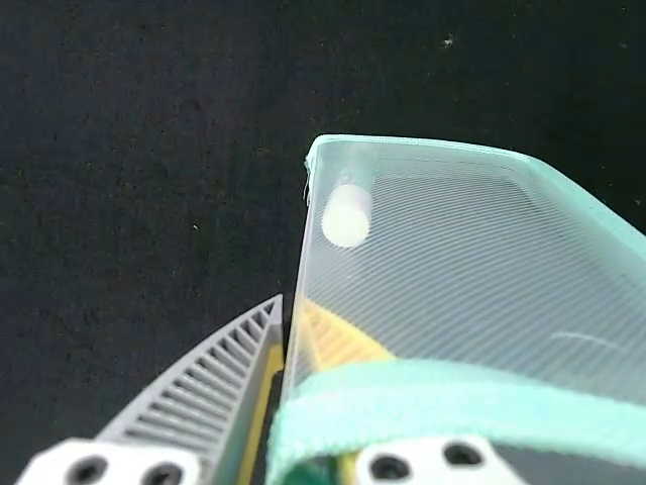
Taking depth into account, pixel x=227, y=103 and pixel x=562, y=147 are 183 mm apart.
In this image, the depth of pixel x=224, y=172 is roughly 259 mm.
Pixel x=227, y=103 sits 261 mm from the camera.
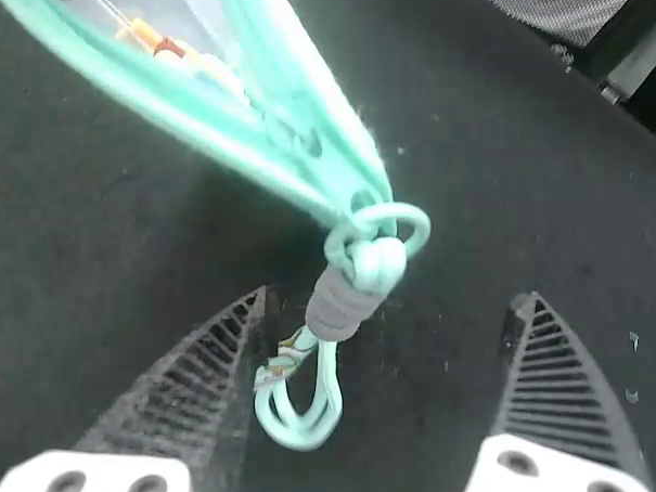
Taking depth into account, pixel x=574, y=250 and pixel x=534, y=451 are 247 mm apart.
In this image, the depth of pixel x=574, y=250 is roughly 294 mm.
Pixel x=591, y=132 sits 341 mm from the camera.
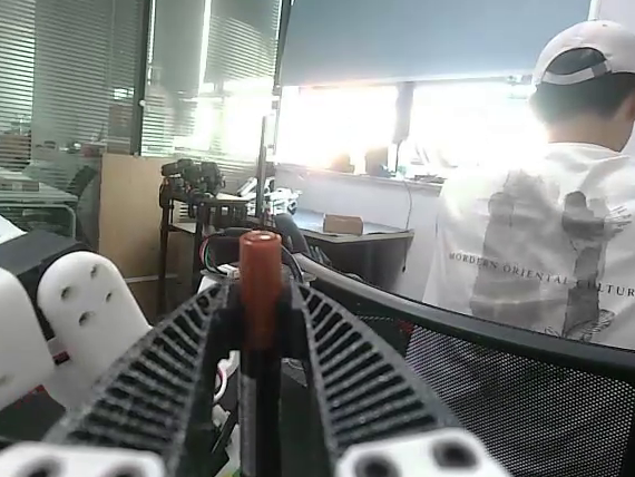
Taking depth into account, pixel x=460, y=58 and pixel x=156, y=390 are 2856 mm apart.
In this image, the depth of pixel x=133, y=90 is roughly 3179 mm.
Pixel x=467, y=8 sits 2620 mm from the camera.
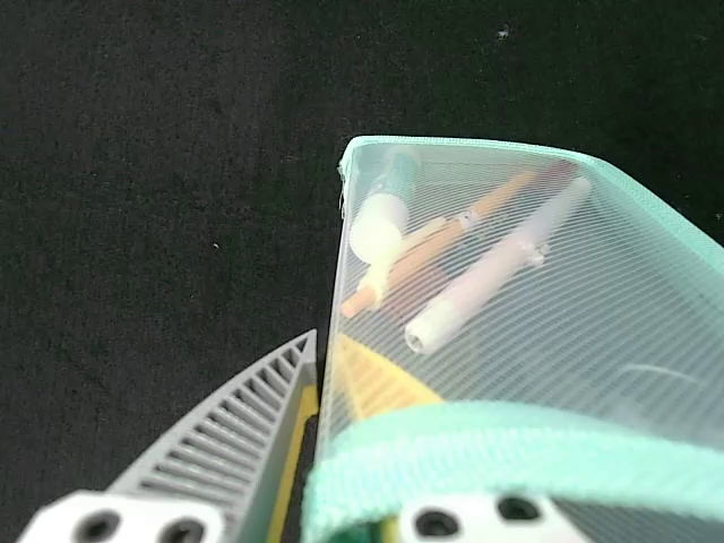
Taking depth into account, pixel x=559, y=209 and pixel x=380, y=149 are 89 mm apart.
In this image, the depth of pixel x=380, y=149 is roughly 242 mm.
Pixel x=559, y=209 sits 193 mm from the camera.
